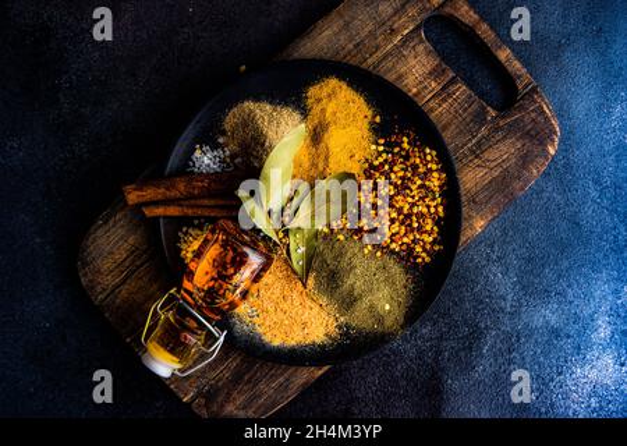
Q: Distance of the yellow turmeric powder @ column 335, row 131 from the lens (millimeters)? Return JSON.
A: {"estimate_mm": 660}
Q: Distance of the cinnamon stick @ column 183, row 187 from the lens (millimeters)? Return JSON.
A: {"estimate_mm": 650}
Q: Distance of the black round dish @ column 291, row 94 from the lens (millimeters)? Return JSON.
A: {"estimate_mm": 667}
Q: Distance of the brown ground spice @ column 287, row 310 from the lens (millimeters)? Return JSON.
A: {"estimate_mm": 666}
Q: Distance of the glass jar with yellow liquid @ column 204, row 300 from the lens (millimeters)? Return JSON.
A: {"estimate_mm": 622}
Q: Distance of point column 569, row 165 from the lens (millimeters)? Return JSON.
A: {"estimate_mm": 801}
